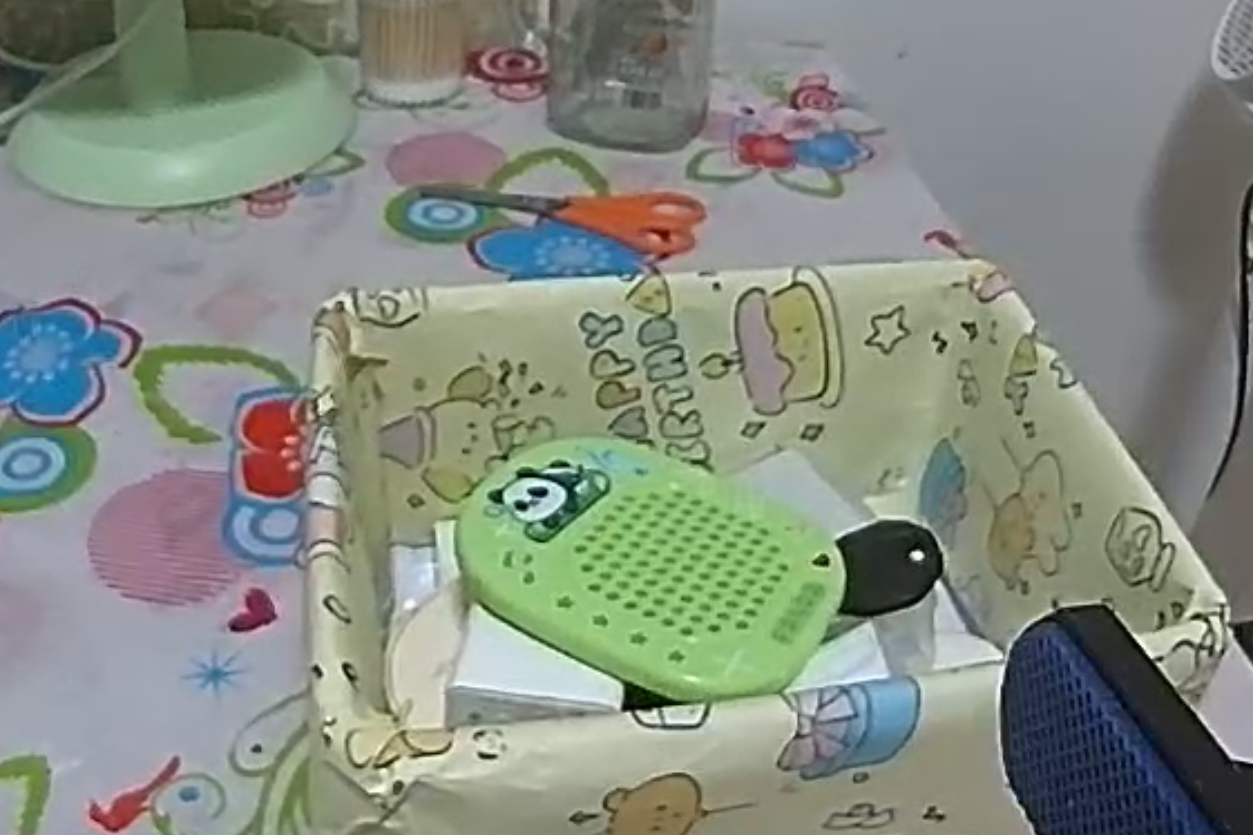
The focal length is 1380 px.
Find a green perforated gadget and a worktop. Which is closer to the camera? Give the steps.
Green perforated gadget: at (648, 572), depth ≈ 30.8 cm
Worktop: at (85, 706), depth ≈ 36.4 cm
Compare the depths: 30.8 < 36.4
Closer to the camera: green perforated gadget
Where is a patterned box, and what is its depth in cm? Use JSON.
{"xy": [756, 829], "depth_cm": 25.3}
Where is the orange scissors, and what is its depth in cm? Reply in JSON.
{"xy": [588, 219], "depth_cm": 60.2}
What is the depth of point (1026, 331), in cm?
34.9
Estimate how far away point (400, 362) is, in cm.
37.0
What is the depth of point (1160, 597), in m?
0.273
